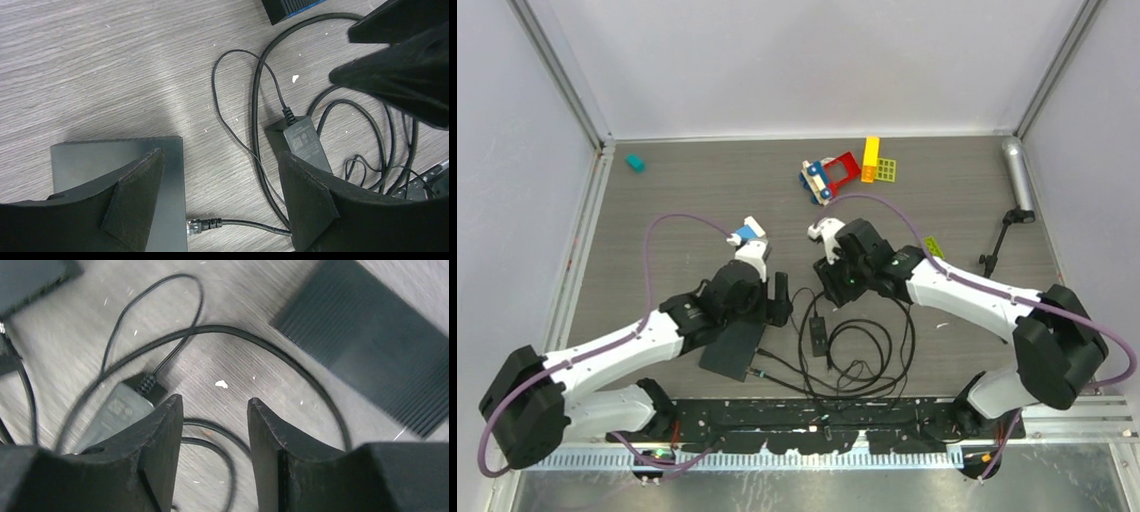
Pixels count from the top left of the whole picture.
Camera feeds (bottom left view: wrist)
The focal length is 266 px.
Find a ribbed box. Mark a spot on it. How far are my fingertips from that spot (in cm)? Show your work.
Where the fingertips would meet: at (214, 400), depth ~ 14.9 cm
Ribbed box: at (380, 365), depth ~ 18.2 cm
Ahead = object depth - fingertip depth = 18.2 - 14.9 = 3.3 cm
Right of the fingertips ~ 11.4 cm
Down from the fingertips ~ -2.0 cm
Distance = sqrt(ahead**2 + right**2 + down**2) = sqrt(3.3**2 + 11.4**2 + (-2.0)**2) = 12.0 cm
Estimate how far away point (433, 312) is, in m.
0.196
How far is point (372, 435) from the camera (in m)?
0.220
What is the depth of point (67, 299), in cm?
21.5
